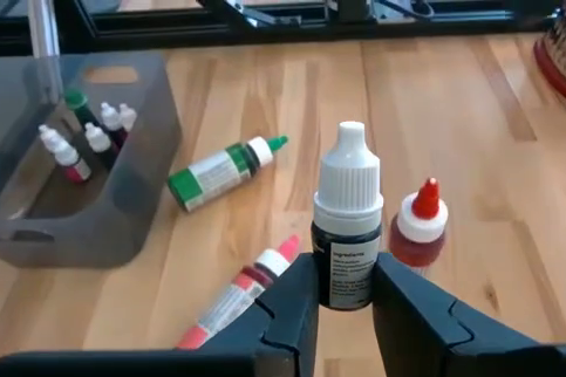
Physically, the small dropper bottle seen at x=347, y=217 is about 49mm in length.
The physical width of the small dropper bottle seen at x=347, y=217 comes out to 16mm.
